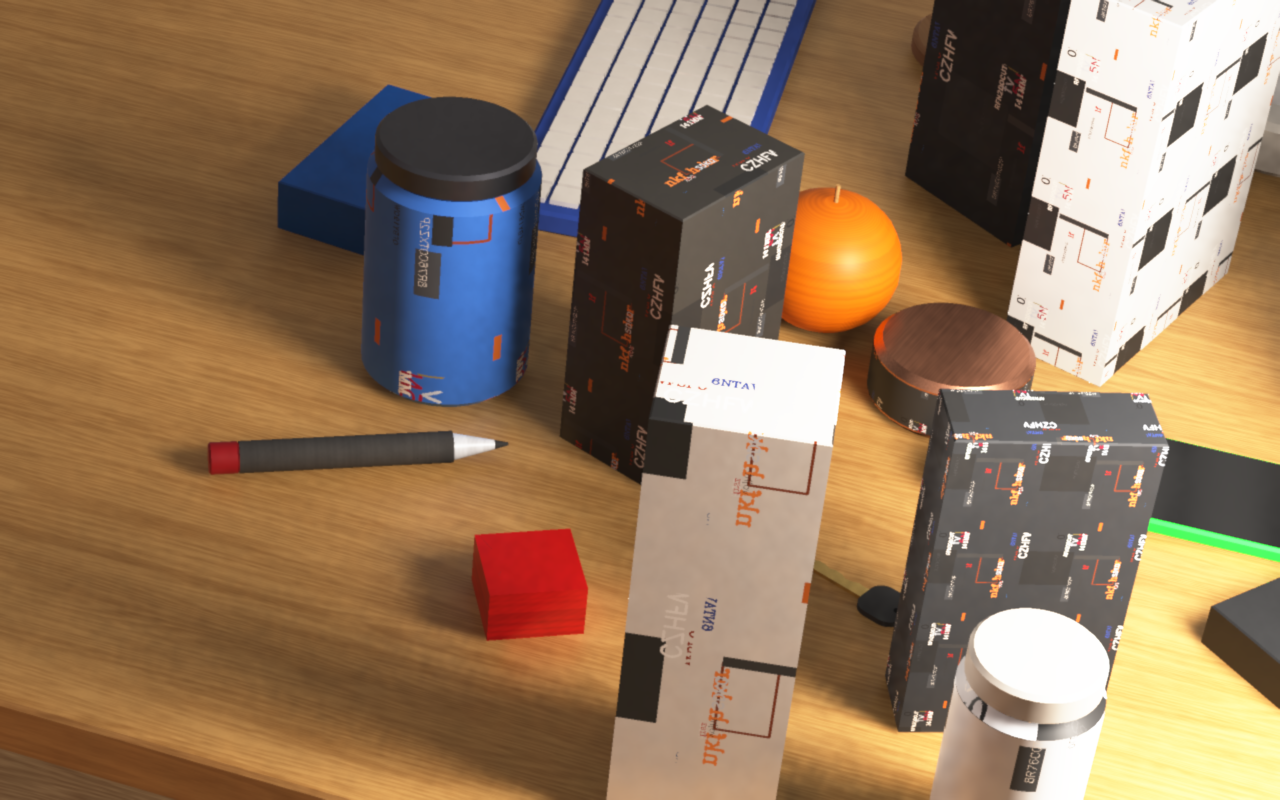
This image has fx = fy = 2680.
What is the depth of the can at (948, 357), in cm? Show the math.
Real size ≈ 8.6 cm
Endpoints: (870, 394), (1014, 327)
Size in pixels = √((1014 - 870)² + (394 - 327)²) = 159 px
Distance from the camera = focal length × real size / size in pixels = 2680 × 8.6 / 159 = 145.0 cm
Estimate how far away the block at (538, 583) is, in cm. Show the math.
Real size ≈ 5.2 cm
Endpoints: (474, 588), (585, 580)
Size in pixels = √((585 - 474)² + (588 - 580)²) = 111 px
Distance from the camera = focal length × real size / size in pixels = 2680 × 5.2 / 111 = 125.5 cm
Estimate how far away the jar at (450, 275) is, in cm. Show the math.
Real size ≈ 15.6 cm
Endpoints: (446, 406), (456, 97)
Size in pixels = √((456 - 446)² + (406 - 97)²) = 309 px
Distance from the camera = focal length × real size / size in pixels = 2680 × 15.6 / 309 = 135.3 cm
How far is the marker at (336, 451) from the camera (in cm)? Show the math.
Real size ≈ 14.7 cm
Endpoints: (208, 458), (507, 443)
Size in pixels = √((507 - 208)² + (458 - 443)²) = 299 px
Distance from the camera = focal length × real size / size in pixels = 2680 × 14.7 / 299 = 131.8 cm
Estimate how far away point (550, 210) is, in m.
1.506
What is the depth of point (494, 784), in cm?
115.4
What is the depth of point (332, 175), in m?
1.484
